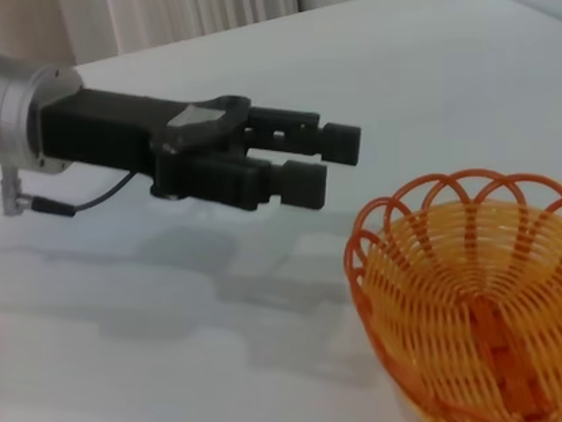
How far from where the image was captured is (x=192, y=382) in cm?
35.8

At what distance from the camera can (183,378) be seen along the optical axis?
1.187ft

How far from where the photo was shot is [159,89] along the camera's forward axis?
0.684 meters

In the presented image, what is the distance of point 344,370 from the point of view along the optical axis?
1.151 ft

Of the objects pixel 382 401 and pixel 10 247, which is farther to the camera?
pixel 10 247

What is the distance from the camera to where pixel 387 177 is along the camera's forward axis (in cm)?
49.1

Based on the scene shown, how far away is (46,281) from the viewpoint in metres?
0.448

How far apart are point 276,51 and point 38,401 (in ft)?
1.427

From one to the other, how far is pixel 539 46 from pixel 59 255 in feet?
1.314

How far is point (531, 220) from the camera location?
37.7 cm

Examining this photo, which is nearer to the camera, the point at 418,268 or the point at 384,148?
the point at 418,268

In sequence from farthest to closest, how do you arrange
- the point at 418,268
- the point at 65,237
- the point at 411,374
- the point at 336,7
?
the point at 336,7 > the point at 65,237 > the point at 418,268 > the point at 411,374

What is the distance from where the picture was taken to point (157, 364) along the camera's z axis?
1.224 feet

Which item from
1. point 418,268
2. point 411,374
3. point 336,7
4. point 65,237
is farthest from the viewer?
point 336,7

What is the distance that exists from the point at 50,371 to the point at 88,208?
0.513 feet

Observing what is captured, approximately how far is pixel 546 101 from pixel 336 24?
0.267 metres

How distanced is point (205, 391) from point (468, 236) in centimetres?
14.2

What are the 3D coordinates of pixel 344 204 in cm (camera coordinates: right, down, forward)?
(3.7, -0.4, 47.2)

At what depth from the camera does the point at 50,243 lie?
48.5 centimetres

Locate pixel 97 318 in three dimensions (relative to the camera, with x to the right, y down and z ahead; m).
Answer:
(-0.092, 0.054, 0.411)

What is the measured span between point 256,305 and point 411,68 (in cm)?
30.8

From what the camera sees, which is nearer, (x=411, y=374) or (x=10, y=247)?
(x=411, y=374)

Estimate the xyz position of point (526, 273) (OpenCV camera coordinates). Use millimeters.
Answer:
(111, 28, 371)
